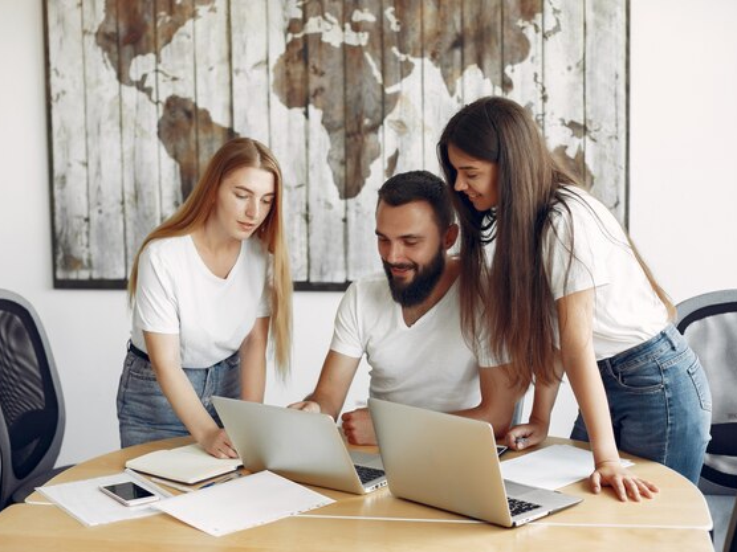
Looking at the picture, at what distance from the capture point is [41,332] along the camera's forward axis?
268 cm

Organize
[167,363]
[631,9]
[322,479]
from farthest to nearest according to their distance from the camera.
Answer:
1. [631,9]
2. [167,363]
3. [322,479]

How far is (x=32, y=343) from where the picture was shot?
265 centimetres

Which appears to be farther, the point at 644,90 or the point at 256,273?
the point at 644,90

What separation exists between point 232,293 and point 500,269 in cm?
78

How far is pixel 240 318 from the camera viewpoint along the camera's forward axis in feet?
7.91

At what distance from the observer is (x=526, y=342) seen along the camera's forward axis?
194 cm

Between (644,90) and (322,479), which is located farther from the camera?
(644,90)

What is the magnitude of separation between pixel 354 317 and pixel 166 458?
1.92 feet

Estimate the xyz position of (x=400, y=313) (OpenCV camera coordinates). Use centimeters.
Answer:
(8, 9, 231)

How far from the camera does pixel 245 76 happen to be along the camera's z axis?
127 inches

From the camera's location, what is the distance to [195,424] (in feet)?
6.96

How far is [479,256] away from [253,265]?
2.03 feet

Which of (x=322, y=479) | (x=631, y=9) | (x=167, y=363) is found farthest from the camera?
(x=631, y=9)

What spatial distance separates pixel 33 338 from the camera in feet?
8.71

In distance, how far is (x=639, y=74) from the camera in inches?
120

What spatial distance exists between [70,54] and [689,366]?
2390mm

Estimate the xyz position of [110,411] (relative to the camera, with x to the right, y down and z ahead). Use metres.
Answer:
(-0.95, 0.50, 3.46)

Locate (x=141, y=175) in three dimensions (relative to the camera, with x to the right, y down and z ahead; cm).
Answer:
(-80, -36, 333)

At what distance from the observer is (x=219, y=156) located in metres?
2.33

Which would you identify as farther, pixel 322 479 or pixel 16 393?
pixel 16 393

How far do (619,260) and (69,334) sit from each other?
2.20 meters

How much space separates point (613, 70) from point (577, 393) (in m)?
1.56
